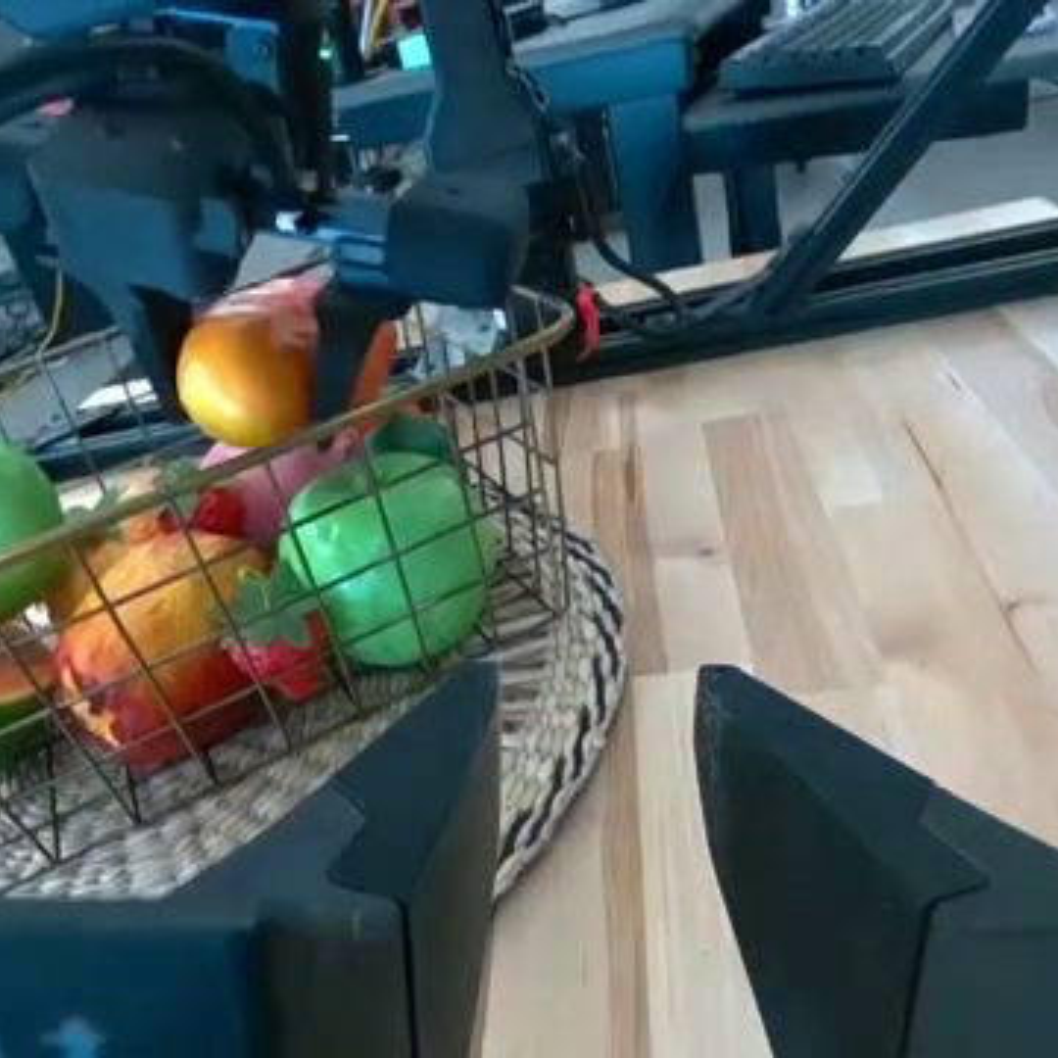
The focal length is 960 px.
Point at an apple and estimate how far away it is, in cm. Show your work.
Location: (333, 542)
Edges: (338, 471), (458, 642)
Size in pixels = √((458 - 338)² + (642 - 471)²) = 209 px
Actual size ≈ 7.9 cm
Depth = focal length × actual size / size in pixels = 960 × 7.9 / 209 = 36.3 cm
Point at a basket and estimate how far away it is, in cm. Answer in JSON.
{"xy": [98, 730], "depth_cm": 33.3}
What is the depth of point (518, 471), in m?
0.516
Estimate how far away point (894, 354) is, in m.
0.528
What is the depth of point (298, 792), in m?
0.338
